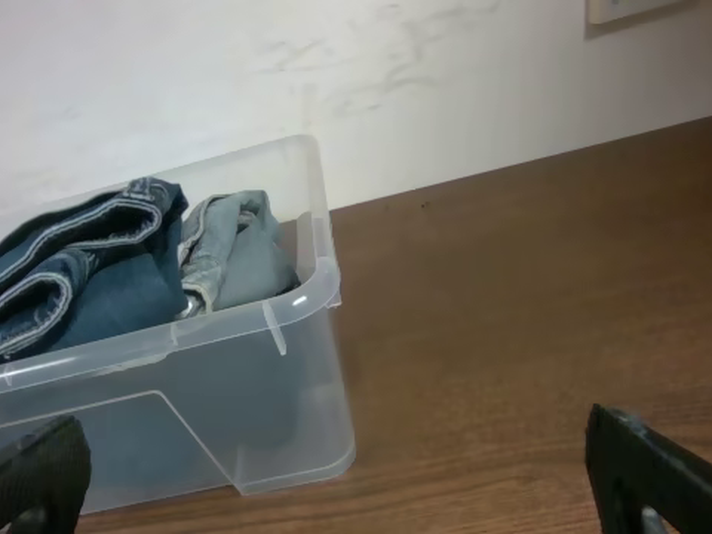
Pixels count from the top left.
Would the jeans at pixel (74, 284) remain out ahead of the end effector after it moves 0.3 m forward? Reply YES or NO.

NO

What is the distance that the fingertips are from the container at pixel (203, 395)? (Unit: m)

0.161 m

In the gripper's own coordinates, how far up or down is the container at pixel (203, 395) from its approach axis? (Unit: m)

Down by 0.089 m

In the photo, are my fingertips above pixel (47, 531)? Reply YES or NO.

YES

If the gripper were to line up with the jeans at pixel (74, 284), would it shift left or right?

Left

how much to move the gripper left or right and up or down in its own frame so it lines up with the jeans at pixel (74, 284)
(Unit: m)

Left by 0.121 m and down by 0.037 m

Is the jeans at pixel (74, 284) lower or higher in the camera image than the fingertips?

Higher

